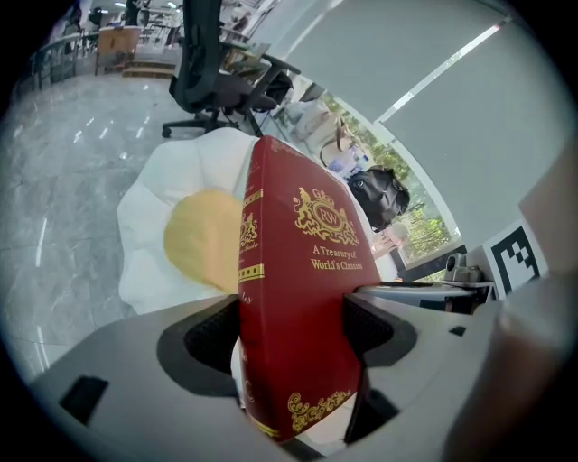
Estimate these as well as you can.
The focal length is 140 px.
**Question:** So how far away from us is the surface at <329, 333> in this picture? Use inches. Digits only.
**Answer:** 3.5

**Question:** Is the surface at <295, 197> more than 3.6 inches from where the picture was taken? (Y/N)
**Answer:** Y

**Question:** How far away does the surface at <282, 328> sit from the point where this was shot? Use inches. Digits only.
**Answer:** 3.0

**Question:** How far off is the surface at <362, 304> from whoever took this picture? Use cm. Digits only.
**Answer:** 8.2

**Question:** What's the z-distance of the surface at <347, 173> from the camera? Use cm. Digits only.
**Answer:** 71.4

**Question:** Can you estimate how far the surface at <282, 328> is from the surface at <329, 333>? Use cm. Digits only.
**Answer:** 4.3

